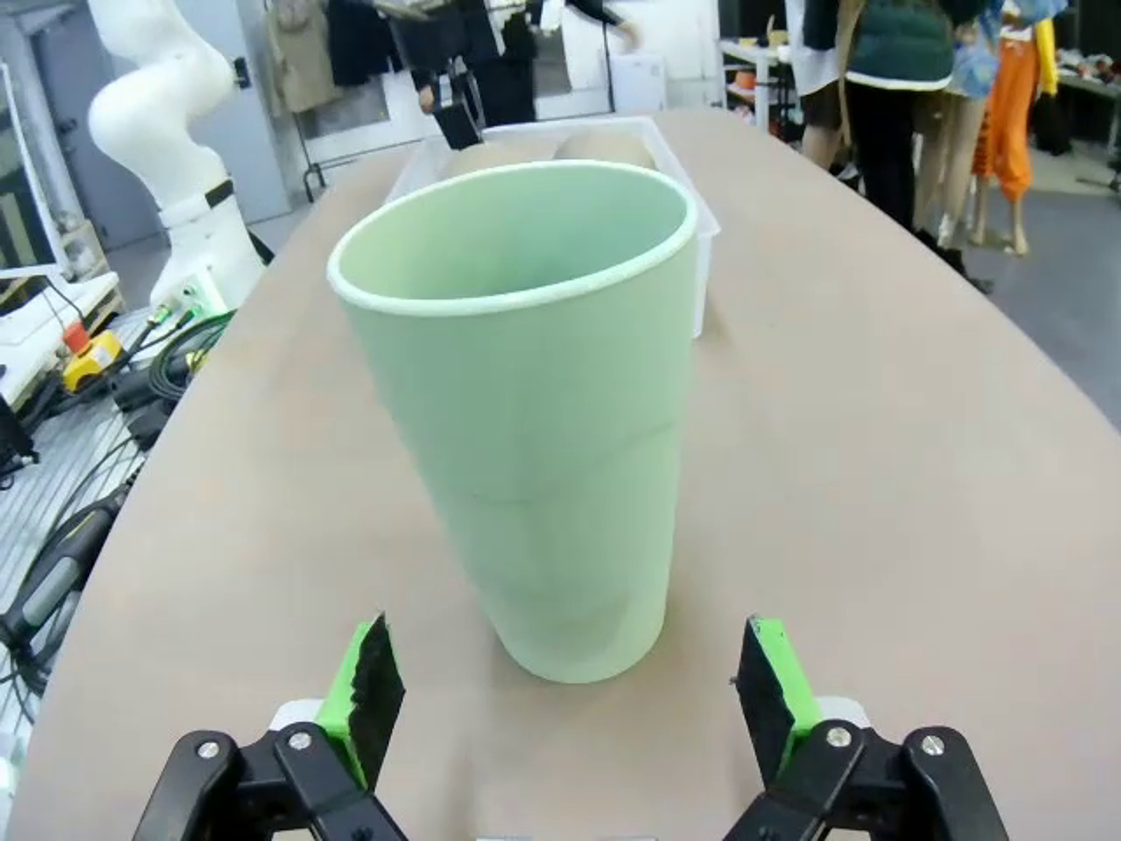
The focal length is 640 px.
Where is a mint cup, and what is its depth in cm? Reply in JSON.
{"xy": [515, 296], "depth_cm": 11.0}
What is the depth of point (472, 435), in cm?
13.2
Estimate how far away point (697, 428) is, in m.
0.316
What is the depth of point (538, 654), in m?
0.207
